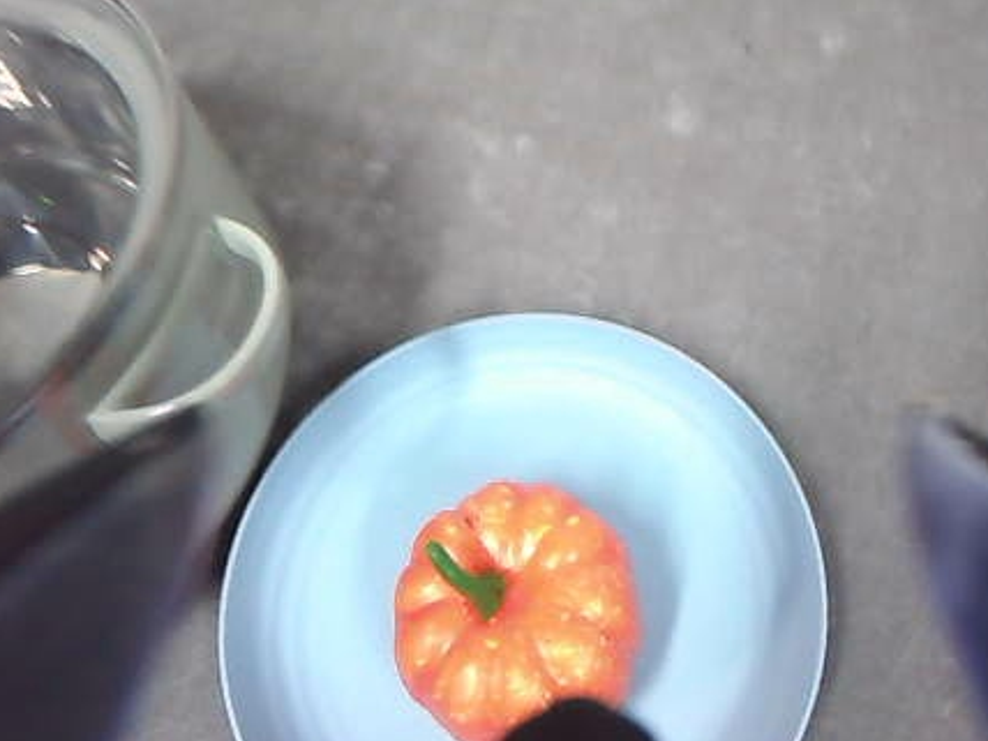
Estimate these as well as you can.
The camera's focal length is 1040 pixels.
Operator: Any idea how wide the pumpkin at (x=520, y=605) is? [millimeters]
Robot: 75
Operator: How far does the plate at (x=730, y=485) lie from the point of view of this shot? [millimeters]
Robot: 377
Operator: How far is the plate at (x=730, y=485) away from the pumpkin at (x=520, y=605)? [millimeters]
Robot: 102
